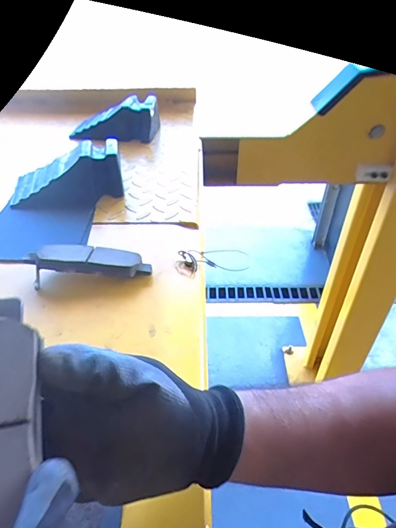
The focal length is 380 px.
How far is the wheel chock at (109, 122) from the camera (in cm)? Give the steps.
Endpoints: (73, 129), (159, 129)
Real size ≈ 17.4 cm
Size in pixels = 159 - 73 = 86 px
Depth = focal length · real size / size in pixels = 380 · 17.4 / 86 = 76.9 cm
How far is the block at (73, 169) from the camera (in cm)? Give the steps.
Endpoints: (9, 202), (123, 188)
Real size ≈ 17.9 cm
Size in pixels = √((123 - 9)² + (202 - 188)²) = 115 px
Depth = focal length · real size / size in pixels = 380 · 17.9 / 115 = 59.1 cm
